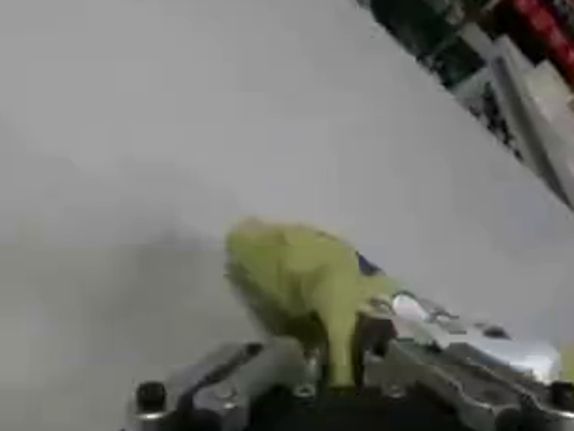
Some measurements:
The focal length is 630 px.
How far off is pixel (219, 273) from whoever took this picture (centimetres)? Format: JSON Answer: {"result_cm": 25.0}
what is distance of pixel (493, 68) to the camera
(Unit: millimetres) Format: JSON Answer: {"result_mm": 1272}
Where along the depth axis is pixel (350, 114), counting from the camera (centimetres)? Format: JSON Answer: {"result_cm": 43.2}
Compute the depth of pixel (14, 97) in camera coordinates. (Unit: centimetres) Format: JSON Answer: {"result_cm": 21.8}
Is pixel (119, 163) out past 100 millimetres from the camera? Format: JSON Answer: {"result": true}
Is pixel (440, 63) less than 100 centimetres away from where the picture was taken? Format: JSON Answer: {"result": false}
